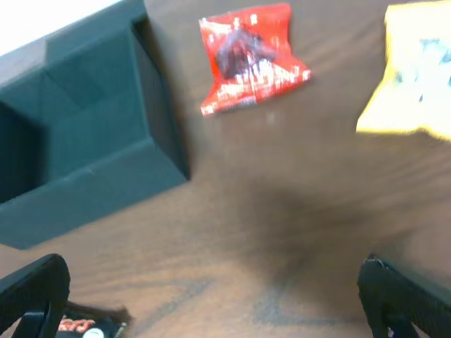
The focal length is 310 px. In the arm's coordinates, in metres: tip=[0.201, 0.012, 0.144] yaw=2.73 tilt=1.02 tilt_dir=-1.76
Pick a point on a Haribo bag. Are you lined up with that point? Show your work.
Haribo bag: at (256, 69)
Going straight down, the gripper lands at: (283, 323)
Offset right in the picture ≈ 0.004 m
Offset up in the picture ≈ 0.225 m
Picture right, in the arm's axes = (cos(yaw), sin(yaw)) = (cos(2.73), sin(2.73)) = (-0.916, 0.400)
Picture up, in the arm's axes = (-sin(yaw), cos(yaw)) = (-0.400, -0.916)
Move = offset right × picture right + offset up × picture up = 0.004 × (-0.916, 0.400) + 0.225 × (-0.400, -0.916) = (-0.094, -0.205) m
Goal = tip + move = (0.201, 0.012) + (-0.094, -0.205) = (0.107, -0.193) m
Length of the move = √((-0.094)² + (-0.205)²) = 0.226 m
Lined up (within 0.02 m)? 0.226 ≥ 0.02, so no
